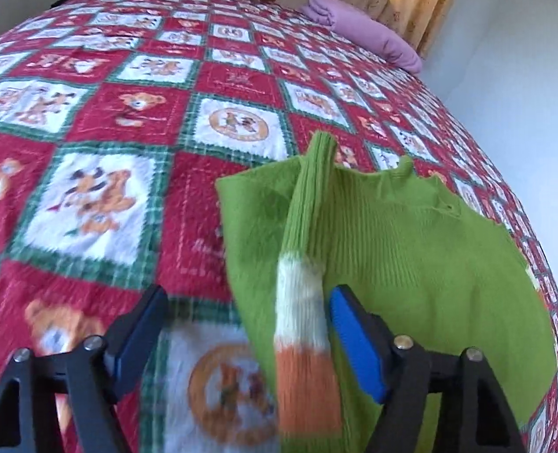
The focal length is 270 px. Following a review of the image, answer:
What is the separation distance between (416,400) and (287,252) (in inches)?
3.19

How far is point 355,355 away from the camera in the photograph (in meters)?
0.081

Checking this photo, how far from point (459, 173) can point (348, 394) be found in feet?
1.447

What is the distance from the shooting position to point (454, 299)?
16.2cm

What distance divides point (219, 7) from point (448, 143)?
71.4 cm

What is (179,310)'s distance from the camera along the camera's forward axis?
115 mm

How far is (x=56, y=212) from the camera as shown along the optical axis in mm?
113

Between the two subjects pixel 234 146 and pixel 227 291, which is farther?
pixel 234 146

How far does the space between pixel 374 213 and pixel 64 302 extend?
19.6 centimetres

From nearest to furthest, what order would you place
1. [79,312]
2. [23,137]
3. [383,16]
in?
[79,312] < [23,137] < [383,16]

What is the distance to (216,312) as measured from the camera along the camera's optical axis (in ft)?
0.396

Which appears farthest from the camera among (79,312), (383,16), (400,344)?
(383,16)

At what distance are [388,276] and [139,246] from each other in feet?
0.473

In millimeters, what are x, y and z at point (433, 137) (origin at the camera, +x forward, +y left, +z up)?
(453, -312, 170)

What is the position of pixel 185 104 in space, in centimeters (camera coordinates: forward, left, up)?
(20.4, 7.8, 10.4)

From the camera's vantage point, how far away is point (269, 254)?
0.413 ft

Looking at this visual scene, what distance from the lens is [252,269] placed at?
124 mm

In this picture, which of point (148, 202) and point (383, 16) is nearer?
point (148, 202)

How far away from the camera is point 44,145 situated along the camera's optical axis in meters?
0.131

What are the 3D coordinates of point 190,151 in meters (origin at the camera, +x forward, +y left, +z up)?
(0.172, 0.060, 0.051)

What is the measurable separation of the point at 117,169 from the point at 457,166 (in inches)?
20.31

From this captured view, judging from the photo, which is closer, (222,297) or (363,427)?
(363,427)

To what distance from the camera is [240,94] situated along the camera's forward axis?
9.55 inches
